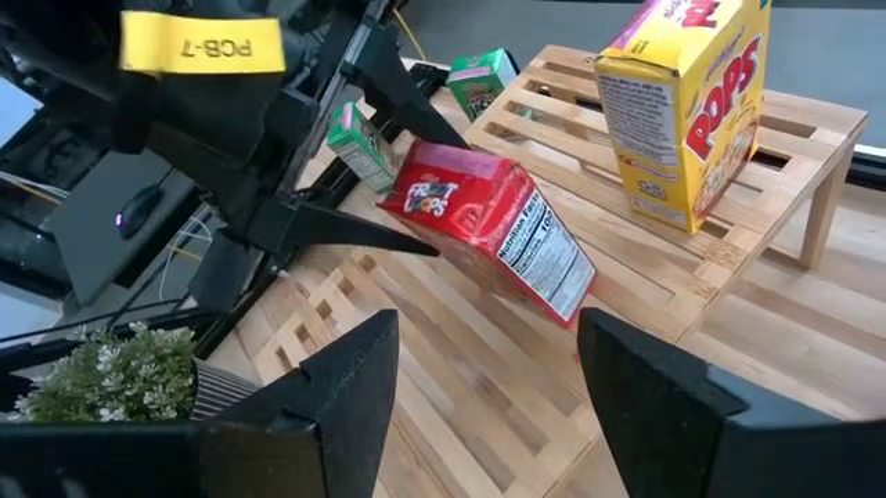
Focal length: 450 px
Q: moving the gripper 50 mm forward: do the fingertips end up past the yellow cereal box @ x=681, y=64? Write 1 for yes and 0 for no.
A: 0
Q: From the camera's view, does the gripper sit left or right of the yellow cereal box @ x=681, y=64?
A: left
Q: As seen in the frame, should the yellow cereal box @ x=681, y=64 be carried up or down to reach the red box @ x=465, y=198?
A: down
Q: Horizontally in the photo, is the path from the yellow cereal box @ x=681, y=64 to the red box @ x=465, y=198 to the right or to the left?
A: left
